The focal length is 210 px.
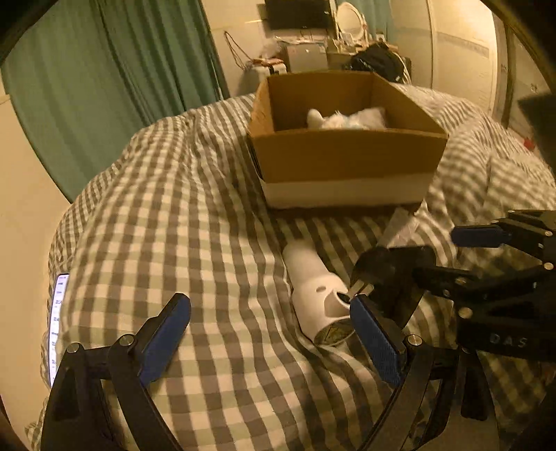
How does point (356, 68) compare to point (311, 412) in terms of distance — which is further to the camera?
point (356, 68)

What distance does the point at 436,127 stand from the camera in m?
0.138

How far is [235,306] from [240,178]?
0.170 meters

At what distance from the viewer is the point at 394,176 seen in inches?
6.62

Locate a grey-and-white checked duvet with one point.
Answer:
[195,215]

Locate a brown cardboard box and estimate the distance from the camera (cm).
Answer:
[344,160], 16.3 cm

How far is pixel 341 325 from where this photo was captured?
0.427ft

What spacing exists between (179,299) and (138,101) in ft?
7.381

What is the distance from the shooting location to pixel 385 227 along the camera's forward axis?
8.10 inches

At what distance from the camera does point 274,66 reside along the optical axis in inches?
53.89

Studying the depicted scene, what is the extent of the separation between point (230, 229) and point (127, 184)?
0.413ft

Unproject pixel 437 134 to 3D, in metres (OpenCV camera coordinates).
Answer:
(0.144, -0.089, 0.125)

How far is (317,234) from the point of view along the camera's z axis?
8.83 inches

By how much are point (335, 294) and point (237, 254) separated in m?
0.085

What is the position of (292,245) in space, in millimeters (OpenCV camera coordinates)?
(22, 8, 204)

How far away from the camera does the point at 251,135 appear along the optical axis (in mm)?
157

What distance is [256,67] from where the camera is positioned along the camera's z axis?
1.414 m

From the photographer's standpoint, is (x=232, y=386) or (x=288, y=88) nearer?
(x=232, y=386)

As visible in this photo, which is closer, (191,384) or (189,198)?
(191,384)
